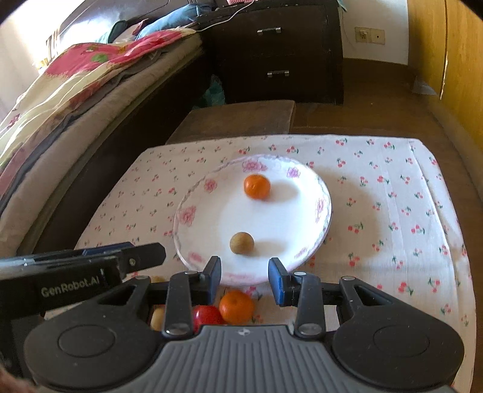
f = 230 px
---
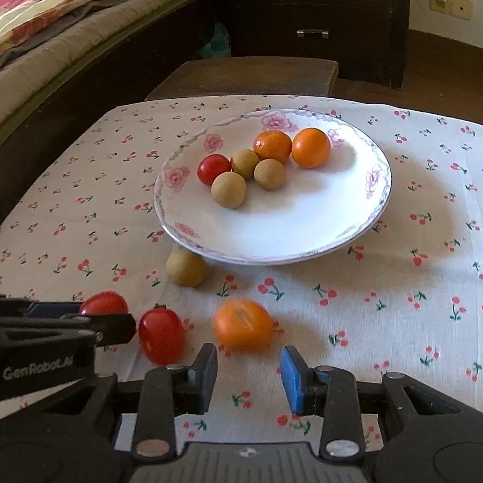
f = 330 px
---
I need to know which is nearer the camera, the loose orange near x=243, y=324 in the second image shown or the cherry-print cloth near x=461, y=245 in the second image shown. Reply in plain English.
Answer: Between the cherry-print cloth near x=461, y=245 in the second image shown and the loose orange near x=243, y=324 in the second image shown, the nearer to the camera turns out to be the loose orange.
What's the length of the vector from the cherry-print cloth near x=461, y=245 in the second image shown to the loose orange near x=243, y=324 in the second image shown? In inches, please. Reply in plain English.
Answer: A straight line from the cherry-print cloth near x=461, y=245 in the second image shown to the loose orange near x=243, y=324 in the second image shown would be 7 inches long.
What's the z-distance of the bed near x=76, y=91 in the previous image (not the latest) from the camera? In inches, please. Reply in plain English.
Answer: The depth of the bed near x=76, y=91 in the previous image (not the latest) is 14 inches.
